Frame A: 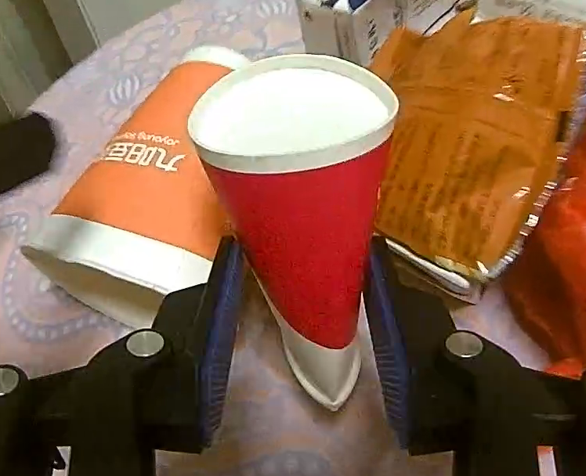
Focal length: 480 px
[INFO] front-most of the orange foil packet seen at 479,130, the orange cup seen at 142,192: The orange foil packet
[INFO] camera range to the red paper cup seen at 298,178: 0.096m
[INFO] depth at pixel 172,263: 0.151m
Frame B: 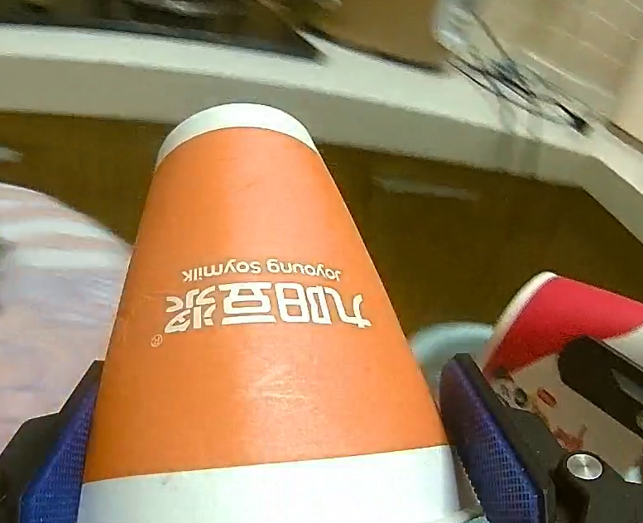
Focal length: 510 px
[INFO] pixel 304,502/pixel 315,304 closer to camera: Pixel 304,502
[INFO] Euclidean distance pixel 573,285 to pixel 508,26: 1.159m
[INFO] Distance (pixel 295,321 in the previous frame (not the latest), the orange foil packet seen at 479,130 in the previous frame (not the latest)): 0.072m
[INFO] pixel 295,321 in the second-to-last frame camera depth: 0.127m
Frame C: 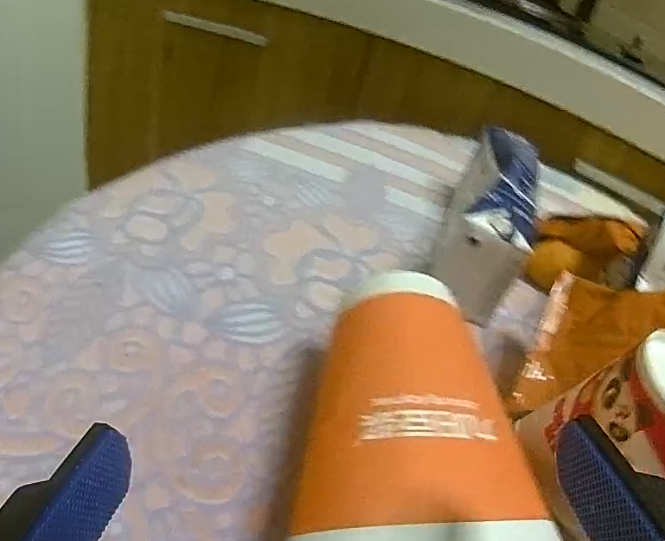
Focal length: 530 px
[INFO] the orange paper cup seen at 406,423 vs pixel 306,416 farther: Pixel 306,416
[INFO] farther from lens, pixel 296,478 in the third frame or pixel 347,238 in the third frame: Pixel 347,238 in the third frame
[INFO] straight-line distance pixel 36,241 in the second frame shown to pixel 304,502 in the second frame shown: 0.321m
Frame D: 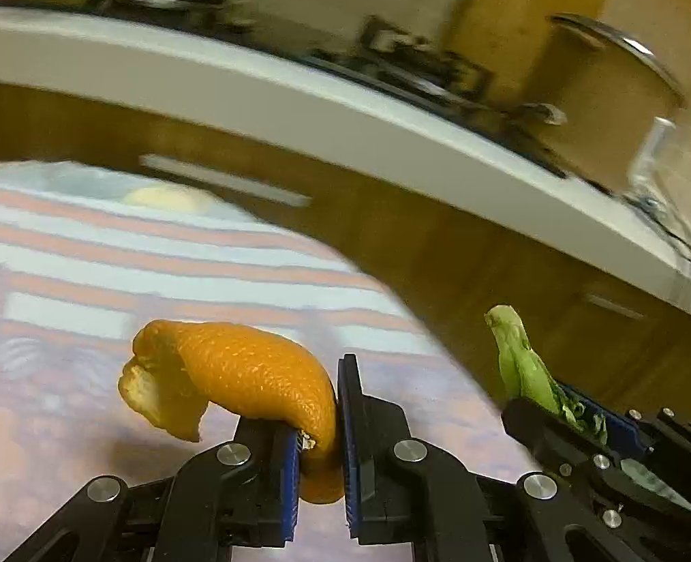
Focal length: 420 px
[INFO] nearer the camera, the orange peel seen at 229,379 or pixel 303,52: The orange peel seen at 229,379
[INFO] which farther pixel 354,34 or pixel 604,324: Pixel 354,34
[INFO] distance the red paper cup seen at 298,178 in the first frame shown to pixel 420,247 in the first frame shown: 0.050m
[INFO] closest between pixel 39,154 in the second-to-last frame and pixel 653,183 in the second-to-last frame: Pixel 653,183 in the second-to-last frame
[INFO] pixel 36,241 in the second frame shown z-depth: 0.319m
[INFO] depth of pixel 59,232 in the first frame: 0.159m
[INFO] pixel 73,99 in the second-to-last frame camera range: 0.659m
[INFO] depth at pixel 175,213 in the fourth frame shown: 0.284m
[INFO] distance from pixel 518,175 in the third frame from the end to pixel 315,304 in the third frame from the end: 0.567m
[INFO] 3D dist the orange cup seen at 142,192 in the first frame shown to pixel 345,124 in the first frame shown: 0.087m
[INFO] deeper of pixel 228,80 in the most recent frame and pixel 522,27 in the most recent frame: Pixel 522,27 in the most recent frame
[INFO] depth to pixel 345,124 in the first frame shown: 0.104m
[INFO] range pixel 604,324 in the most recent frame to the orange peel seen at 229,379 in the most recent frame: 0.576m
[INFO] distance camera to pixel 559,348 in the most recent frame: 0.533m
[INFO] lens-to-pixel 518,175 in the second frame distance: 0.596m
